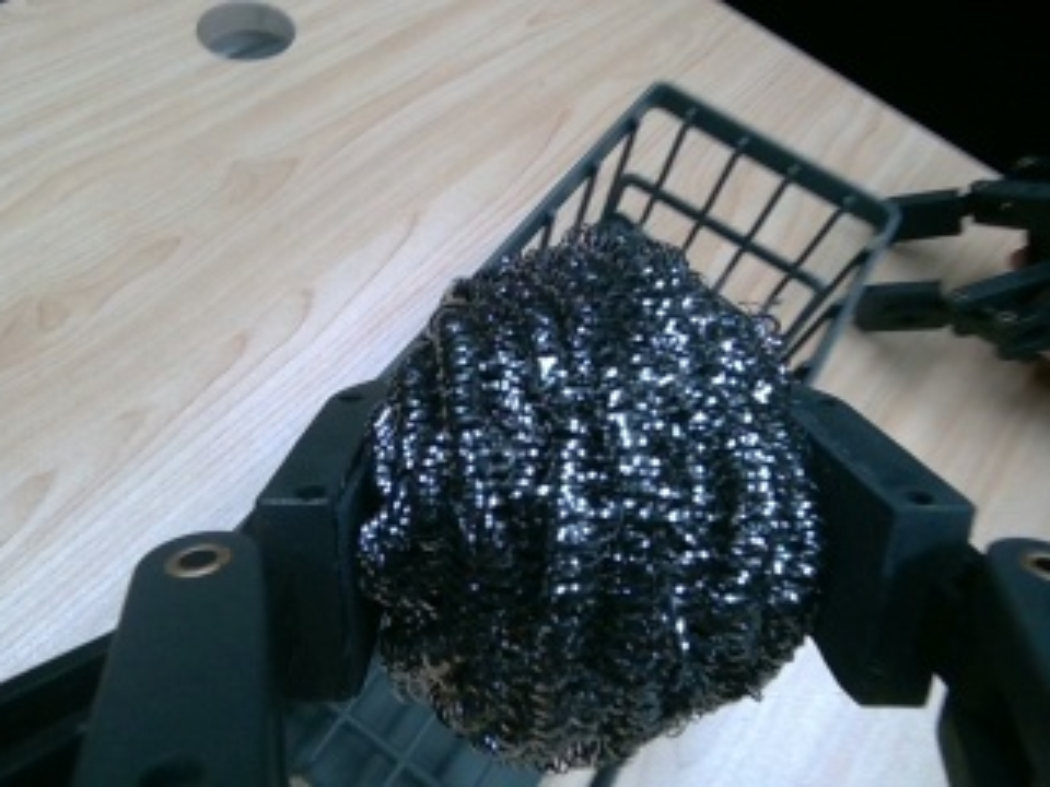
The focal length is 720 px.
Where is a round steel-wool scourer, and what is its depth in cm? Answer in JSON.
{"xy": [592, 532], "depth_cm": 7.2}
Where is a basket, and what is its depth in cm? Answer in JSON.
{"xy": [375, 736], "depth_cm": 19.5}
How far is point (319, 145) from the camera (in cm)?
34.3
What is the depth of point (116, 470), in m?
0.252
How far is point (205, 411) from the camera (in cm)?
26.9
